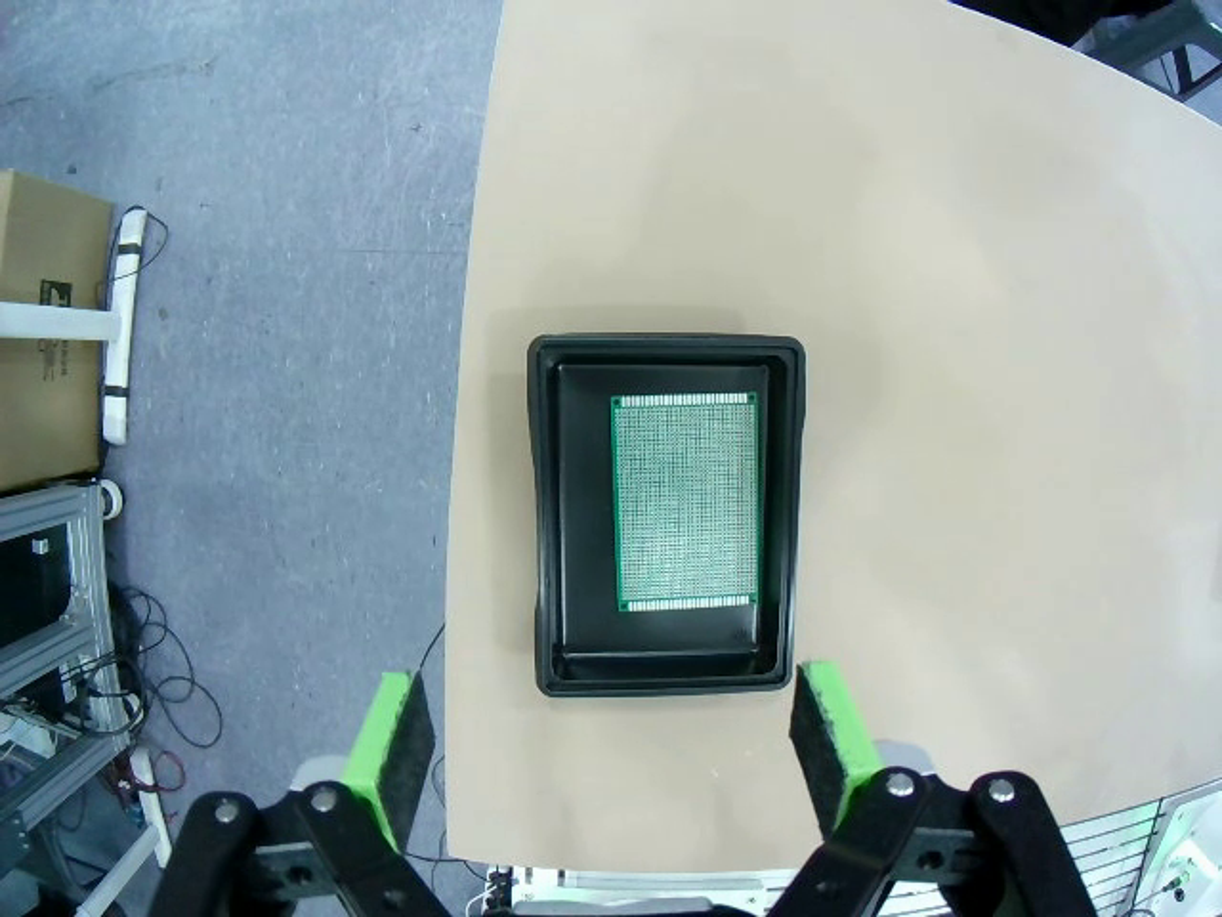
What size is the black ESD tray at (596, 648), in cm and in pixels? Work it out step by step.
Real span ~ 18.8 cm
Edge pixels: (665, 335), (665, 694)
Span in pixels = 694 - 335 = 359 px
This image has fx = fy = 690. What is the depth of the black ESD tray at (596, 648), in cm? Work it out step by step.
Distance from the camera = focal length * real span / span in pixels = 690 * 18.8 / 359 = 36.1 cm
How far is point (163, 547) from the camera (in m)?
1.24
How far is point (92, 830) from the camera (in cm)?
133.4
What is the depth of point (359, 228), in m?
1.17
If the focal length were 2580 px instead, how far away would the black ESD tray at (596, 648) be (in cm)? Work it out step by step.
Distance from the camera = focal length * real span / span in pixels = 2580 * 18.8 / 359 = 135.1 cm
